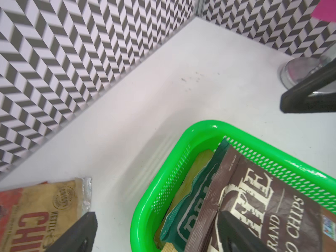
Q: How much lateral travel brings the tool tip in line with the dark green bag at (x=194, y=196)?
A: For the dark green bag at (x=194, y=196): 0.073 meters right.
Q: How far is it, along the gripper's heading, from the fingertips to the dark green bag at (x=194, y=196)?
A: 0.100 meters along the approach axis.
